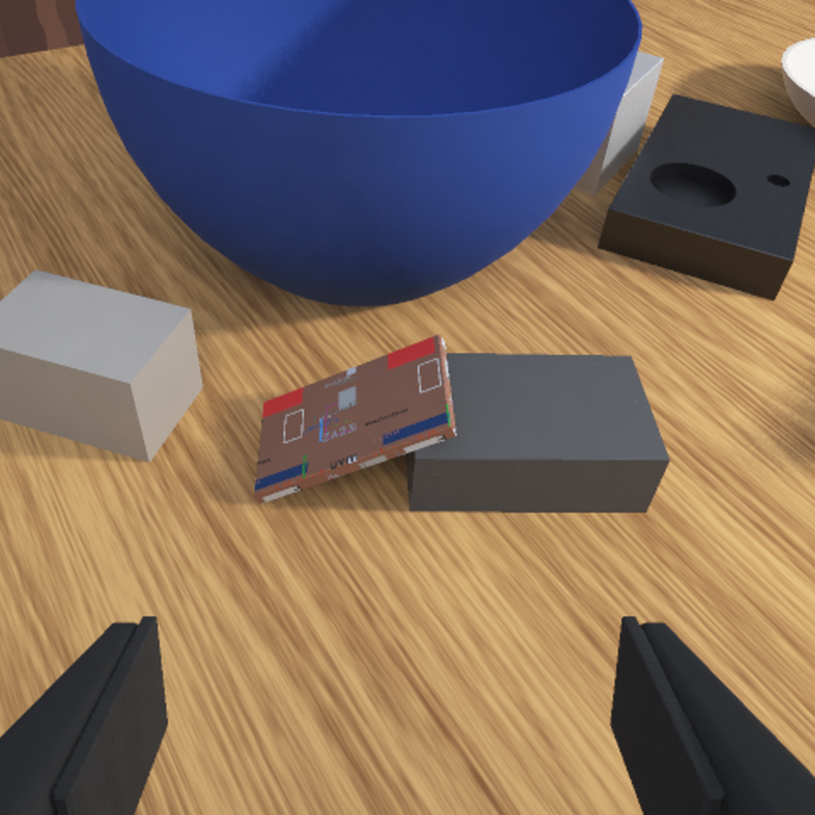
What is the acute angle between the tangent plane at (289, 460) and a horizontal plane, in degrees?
29
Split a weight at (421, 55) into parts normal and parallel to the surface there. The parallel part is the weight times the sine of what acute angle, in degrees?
67
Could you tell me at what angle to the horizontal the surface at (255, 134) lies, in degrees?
88
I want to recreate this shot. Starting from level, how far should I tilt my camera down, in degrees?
45
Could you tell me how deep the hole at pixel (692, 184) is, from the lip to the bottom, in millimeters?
8
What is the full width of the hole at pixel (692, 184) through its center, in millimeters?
44
